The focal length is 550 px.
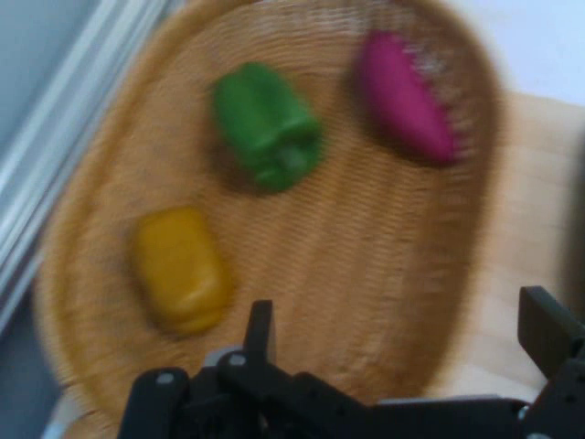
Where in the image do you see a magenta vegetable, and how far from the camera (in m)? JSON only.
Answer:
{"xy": [406, 95], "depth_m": 0.387}

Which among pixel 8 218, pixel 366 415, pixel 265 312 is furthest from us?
pixel 8 218

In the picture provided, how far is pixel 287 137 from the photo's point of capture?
0.369m

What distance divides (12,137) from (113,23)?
140 mm

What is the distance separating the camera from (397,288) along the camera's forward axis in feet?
1.217

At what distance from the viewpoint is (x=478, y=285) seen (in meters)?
0.314

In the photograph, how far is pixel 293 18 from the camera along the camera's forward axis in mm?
451

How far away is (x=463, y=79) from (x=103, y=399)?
1.028 feet

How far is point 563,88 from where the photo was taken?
1.391ft

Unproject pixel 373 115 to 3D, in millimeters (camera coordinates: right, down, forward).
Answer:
(62, -80, 427)

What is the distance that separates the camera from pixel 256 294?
387 mm

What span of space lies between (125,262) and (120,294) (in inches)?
0.88

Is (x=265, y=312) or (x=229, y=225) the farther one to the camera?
(x=229, y=225)

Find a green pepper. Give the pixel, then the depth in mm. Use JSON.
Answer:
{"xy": [266, 123], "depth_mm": 365}

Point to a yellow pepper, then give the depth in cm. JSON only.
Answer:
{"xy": [180, 268], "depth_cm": 35.5}

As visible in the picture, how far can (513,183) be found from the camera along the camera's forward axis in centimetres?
39.6

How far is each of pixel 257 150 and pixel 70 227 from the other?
13.4 centimetres

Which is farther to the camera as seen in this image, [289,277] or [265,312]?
[289,277]

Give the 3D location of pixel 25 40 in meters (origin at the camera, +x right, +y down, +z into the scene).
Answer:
(-0.238, -0.159, 0.496)

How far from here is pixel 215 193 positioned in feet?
1.380
